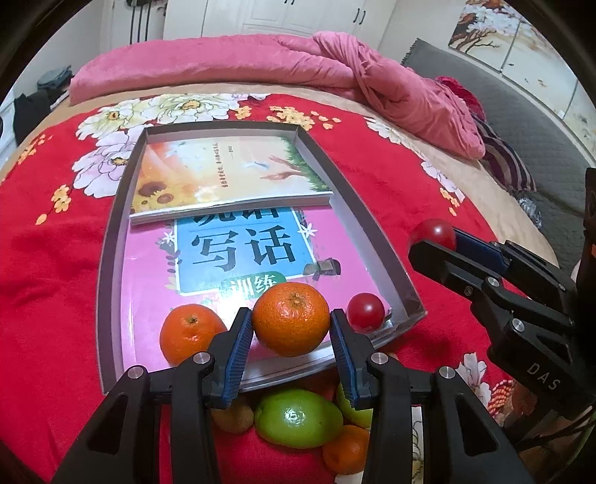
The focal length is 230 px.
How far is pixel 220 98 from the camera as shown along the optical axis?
1.148ft

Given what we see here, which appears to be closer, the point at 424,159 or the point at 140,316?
the point at 140,316

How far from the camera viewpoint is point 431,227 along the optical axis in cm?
11.3

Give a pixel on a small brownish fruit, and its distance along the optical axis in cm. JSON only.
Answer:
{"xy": [232, 415], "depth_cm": 10.5}

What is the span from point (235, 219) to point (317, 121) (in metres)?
0.283

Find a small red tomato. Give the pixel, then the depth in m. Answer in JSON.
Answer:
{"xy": [365, 312], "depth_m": 0.153}

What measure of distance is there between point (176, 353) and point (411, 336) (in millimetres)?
183

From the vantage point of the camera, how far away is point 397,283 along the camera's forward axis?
18.3 centimetres

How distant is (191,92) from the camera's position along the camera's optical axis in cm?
39.8

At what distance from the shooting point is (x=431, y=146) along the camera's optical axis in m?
0.557

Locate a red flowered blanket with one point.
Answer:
(48,261)

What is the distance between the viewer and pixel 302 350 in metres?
0.105

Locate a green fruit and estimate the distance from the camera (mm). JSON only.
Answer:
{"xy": [298, 419], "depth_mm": 102}

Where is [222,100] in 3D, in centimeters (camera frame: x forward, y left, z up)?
(34.6, 13.4, 29.0)

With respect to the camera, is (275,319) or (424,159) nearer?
(275,319)

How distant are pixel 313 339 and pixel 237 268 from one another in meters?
0.092

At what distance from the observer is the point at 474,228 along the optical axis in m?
0.304

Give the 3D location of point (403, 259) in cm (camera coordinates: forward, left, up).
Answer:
(22.5, -11.8, -0.5)

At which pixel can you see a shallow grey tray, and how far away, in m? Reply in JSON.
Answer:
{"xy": [111, 238], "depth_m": 0.135}

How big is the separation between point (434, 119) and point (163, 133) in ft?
2.267

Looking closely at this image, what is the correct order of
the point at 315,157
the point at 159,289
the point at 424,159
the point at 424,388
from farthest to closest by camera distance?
the point at 424,159, the point at 315,157, the point at 159,289, the point at 424,388

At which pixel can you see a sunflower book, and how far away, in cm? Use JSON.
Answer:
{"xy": [223, 173], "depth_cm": 22.5}

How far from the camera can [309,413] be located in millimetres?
104
